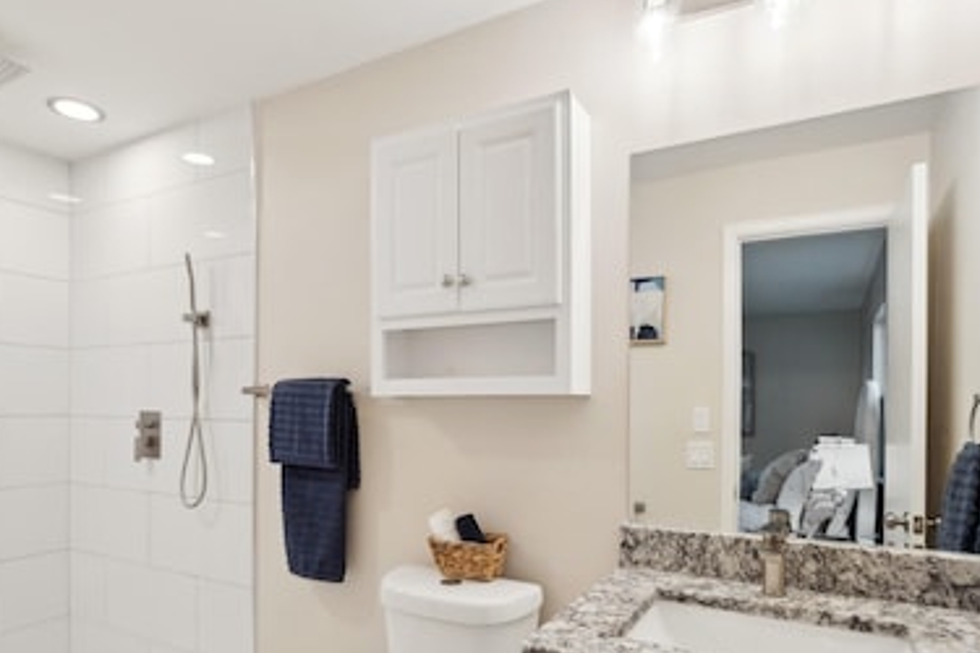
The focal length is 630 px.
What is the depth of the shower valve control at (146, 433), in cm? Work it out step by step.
Edge pixels: (148, 410), (147, 461)
Actual span ≈ 18.9 cm
Span in pixels = √((148 − 147)² + (461 − 410)²) = 51 px
Depth = focal length × actual span / span in pixels = 630 × 18.9 / 51 = 233.5 cm
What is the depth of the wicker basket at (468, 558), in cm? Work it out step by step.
Edge pixels: (429, 554), (508, 549)
Actual span ≈ 19.0 cm
Span in pixels = √((508 − 429)² + (554 − 549)²) = 79 px
Depth = focal length × actual span / span in pixels = 630 × 19.0 / 79 = 151.5 cm
